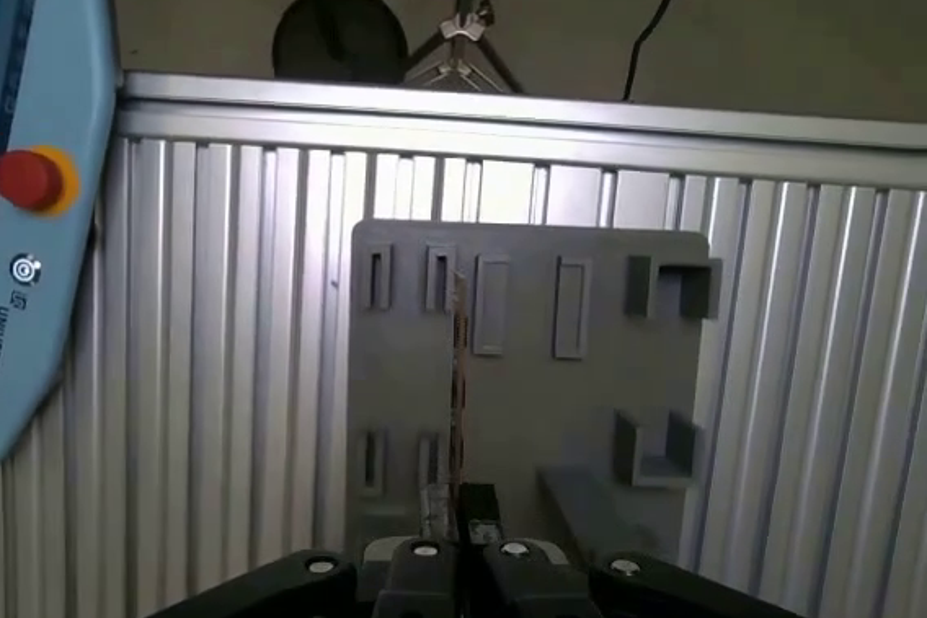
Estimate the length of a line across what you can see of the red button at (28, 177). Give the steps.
Real size ≈ 2.7 cm
Edges: (16, 203), (40, 155)
Size in the image = √((40 - 16)² + (203 - 155)²) = 54 px
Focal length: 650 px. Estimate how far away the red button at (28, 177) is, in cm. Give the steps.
Depth = focal length · real size / size in the image = 650 · 2.7 / 54 = 32.5 cm
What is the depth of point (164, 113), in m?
0.374
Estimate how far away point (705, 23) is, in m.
1.134
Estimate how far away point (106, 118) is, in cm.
33.7
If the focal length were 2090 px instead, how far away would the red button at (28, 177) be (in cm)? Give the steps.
Depth = focal length · real size / size in the image = 2090 · 2.7 / 54 = 104.5 cm
